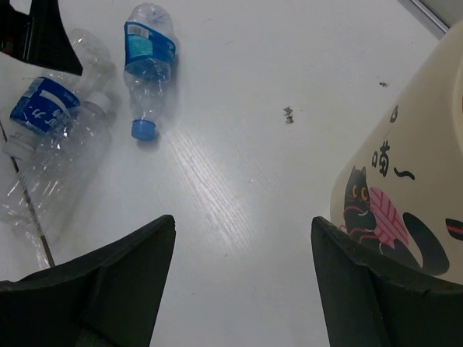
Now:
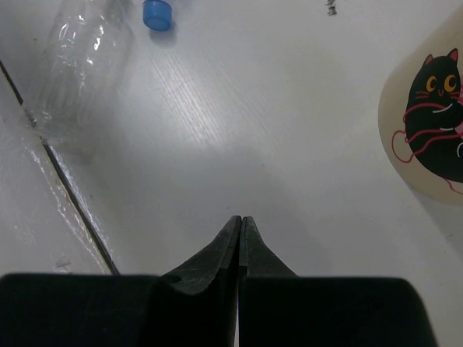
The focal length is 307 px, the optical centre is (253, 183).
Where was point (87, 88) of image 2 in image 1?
[82, 187]
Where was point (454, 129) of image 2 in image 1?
[373, 231]
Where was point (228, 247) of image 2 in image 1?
on the gripper
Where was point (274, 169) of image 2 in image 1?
[235, 258]
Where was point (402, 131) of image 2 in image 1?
[344, 225]
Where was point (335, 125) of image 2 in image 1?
[291, 218]
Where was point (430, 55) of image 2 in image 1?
[354, 167]
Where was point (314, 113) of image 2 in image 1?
[273, 207]
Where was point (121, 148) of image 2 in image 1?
[104, 239]
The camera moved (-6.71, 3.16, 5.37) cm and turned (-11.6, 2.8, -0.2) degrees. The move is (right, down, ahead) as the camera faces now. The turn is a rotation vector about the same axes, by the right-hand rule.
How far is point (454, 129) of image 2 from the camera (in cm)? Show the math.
In image 1: (373, 231)
Lens distortion: small
Without the rotation = (373, 231) rotated by (11.6, -2.8, 0.2) degrees = (355, 169)
Disparity in x = 355 - 454 = -99 px
Pixels from centre = 355 - 253 = 102 px
Depth = (focal length × move right - pixels from centre × move ahead) / disparity = (307 × (-6.71) - 102 × 5.37) / (-99) = (-2059.97 - 547.74) / (-99) = -2607.71 / (-99) = 26.3 cm
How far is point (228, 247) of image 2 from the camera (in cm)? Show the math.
In image 1: it moves with the camera, so can't triangulate
Depth ≈ 10.1 cm
